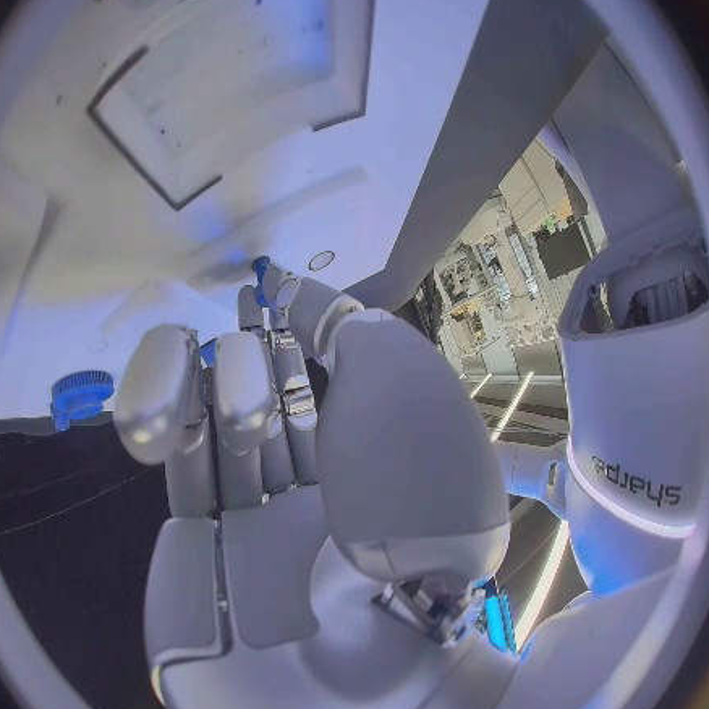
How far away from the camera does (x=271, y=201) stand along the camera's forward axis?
3.49 inches

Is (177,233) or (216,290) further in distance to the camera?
(216,290)

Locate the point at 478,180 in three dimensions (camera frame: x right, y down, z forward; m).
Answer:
(0.129, -0.140, 0.176)

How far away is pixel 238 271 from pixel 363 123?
96mm

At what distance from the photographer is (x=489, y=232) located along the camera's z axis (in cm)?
224.7

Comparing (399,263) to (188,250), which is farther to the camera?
(399,263)

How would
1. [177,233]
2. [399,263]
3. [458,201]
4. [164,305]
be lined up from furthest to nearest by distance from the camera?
1. [399,263]
2. [458,201]
3. [164,305]
4. [177,233]

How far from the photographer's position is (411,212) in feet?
0.579

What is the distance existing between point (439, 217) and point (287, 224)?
7.16 inches

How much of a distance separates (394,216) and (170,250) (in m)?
0.160

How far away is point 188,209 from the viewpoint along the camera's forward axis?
66 millimetres

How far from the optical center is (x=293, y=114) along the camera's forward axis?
0.046 meters

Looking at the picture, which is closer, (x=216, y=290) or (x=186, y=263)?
(x=186, y=263)

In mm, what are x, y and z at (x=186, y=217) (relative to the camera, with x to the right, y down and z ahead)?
(-71, -48, 68)

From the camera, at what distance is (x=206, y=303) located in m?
0.125

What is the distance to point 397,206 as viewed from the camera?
0.513 ft

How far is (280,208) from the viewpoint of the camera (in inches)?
3.77

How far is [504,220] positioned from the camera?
2.115 metres

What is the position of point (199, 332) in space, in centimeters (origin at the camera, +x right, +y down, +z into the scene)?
(-12.5, -1.4, 14.8)

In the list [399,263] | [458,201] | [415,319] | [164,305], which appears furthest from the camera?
[415,319]

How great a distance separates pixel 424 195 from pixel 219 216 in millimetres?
155

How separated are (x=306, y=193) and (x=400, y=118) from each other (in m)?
0.057

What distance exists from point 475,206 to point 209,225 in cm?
28.7
